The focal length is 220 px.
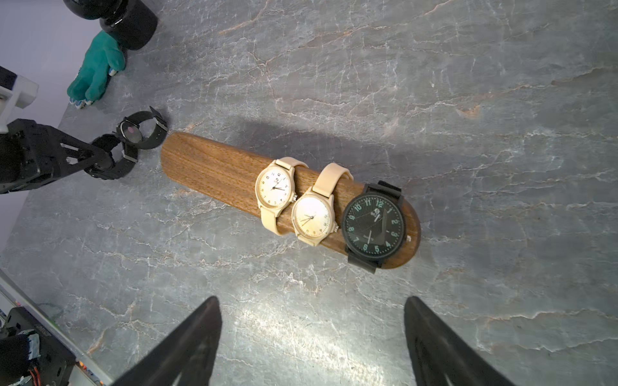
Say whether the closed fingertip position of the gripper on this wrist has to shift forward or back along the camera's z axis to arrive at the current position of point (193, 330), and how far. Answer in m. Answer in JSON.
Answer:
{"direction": "back", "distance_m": 0.019}

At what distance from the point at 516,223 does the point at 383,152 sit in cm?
12.7

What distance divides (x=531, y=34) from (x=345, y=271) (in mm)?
289

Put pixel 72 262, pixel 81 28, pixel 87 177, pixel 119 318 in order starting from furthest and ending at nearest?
1. pixel 81 28
2. pixel 87 177
3. pixel 72 262
4. pixel 119 318

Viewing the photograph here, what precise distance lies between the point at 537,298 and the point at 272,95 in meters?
0.337

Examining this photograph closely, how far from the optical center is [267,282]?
0.804 ft

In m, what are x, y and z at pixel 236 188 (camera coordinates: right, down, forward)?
(-0.064, 0.001, 0.188)

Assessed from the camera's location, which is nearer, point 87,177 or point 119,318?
point 119,318

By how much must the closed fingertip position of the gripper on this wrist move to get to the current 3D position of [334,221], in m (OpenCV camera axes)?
(0.016, -0.029, 0.055)

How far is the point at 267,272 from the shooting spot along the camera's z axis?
248 mm

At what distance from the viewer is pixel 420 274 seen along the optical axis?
0.200m

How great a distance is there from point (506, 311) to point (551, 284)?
0.039 meters

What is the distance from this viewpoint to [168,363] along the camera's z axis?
0.209ft

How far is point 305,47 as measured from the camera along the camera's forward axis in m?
0.305

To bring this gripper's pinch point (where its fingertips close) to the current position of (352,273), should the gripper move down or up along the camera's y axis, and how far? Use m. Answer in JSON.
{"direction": "down", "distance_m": 0.031}

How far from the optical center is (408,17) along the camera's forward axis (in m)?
0.263

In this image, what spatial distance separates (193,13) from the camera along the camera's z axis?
41.4 centimetres

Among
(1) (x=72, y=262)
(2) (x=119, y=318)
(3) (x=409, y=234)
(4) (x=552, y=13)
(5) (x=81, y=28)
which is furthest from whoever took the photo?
(5) (x=81, y=28)

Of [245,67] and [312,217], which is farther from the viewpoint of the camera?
[245,67]

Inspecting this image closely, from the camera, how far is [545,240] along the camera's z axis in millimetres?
177

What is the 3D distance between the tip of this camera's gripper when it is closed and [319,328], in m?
0.146

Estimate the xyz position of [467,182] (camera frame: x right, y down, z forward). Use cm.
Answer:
(14.8, -0.4, 20.4)

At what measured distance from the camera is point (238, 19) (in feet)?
1.204

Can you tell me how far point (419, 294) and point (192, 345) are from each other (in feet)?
0.621

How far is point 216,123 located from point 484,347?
38.5 cm

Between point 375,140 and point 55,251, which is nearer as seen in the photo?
point 375,140

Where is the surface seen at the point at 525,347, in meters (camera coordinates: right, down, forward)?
(0.166, 0.115, 0.167)
